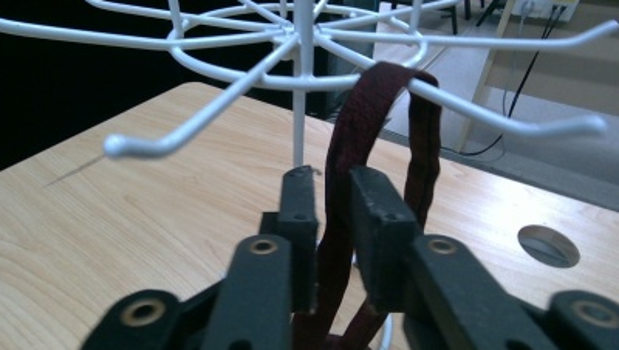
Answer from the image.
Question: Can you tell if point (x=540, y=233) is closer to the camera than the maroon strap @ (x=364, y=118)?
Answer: No.

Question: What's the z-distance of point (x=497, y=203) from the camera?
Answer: Roughly 34.9 centimeters.

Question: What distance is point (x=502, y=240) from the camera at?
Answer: Roughly 31.2 centimeters.

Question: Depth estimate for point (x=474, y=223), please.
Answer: Roughly 32.7 centimeters.

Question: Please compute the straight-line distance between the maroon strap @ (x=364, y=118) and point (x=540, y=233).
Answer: Roughly 32.2 centimeters.

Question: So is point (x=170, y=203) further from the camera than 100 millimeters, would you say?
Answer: Yes.

